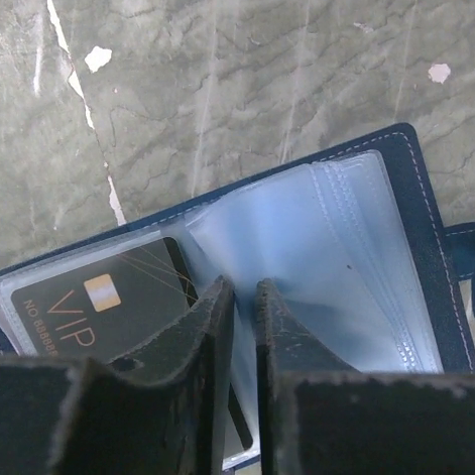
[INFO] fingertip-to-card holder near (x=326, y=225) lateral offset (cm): 2.6 right
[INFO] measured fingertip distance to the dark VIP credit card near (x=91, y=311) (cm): 5.1
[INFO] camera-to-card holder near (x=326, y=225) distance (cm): 14.1
